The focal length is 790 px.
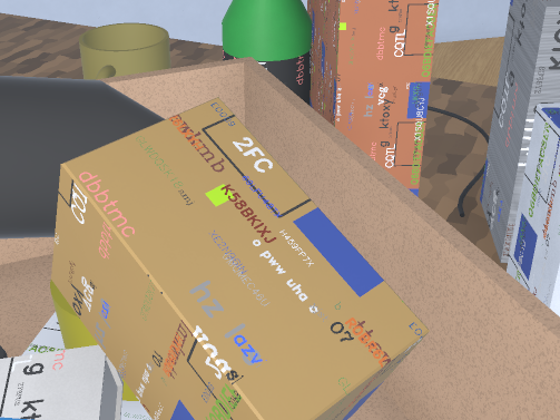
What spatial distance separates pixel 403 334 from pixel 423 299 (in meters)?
0.130

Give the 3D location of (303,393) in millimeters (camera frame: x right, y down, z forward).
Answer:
(7, 52, 227)

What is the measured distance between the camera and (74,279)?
0.940 ft

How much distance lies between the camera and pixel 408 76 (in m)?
0.464

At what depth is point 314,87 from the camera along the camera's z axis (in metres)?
0.595

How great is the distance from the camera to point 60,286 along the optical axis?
0.302 metres

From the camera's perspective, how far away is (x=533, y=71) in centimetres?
47.7

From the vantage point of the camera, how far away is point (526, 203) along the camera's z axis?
460 mm

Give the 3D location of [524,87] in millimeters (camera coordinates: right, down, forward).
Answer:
(151, -76, 496)

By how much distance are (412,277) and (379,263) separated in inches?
1.27

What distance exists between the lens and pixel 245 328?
23.4 centimetres

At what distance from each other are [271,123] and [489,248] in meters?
0.180

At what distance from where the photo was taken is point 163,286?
23.4 cm

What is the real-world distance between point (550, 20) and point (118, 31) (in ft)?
1.304

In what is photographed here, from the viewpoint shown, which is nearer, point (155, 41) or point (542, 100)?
point (542, 100)
